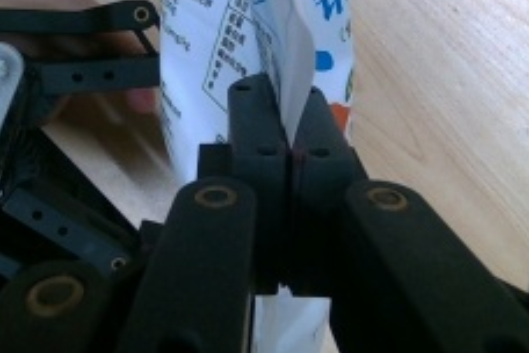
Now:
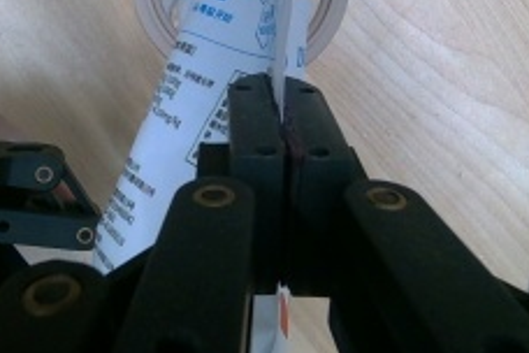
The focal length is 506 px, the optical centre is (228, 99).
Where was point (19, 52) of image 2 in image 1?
out of view
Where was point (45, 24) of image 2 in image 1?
out of view
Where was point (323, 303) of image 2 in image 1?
hidden
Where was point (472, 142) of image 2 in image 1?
out of view
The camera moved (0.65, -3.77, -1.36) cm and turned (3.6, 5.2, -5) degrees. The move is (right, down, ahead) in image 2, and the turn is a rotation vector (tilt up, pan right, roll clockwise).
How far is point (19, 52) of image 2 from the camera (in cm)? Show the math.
Match in image 1: out of view, so can't triangulate
Estimated depth ≈ 27.0 cm
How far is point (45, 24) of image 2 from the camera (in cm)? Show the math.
Match in image 1: out of view, so can't triangulate
Estimated depth ≈ 27.0 cm
